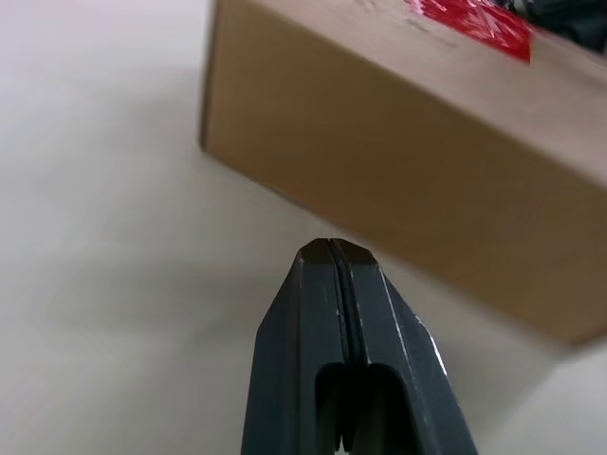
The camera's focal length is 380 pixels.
What's the depth to the point at (528, 55)? about 119 millimeters
Am I right that the point at (573, 364) is closer to the camera than the point at (128, 402), or not? Return a boolean. false
Please estimate how far the point at (244, 172) lies from the point at (128, 402). about 77 millimeters
